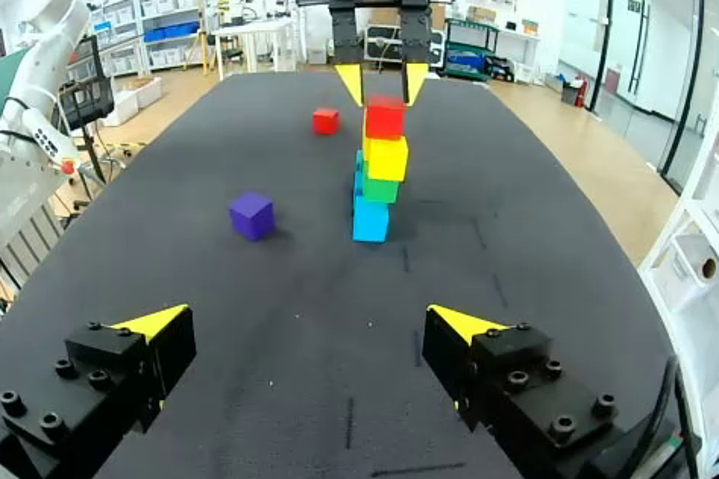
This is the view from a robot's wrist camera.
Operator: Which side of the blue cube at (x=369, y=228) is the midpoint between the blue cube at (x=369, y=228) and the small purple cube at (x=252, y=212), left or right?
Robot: left
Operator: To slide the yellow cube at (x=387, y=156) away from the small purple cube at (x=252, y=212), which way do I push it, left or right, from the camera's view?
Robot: right
